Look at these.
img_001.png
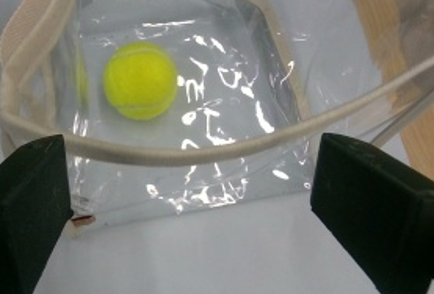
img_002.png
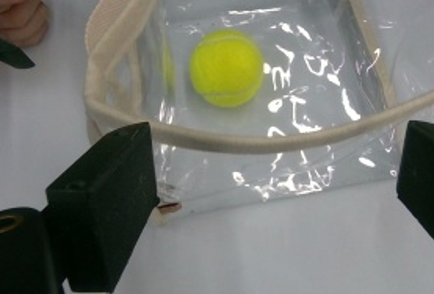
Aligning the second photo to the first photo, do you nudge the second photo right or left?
left

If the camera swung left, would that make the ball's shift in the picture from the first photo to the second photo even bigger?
yes

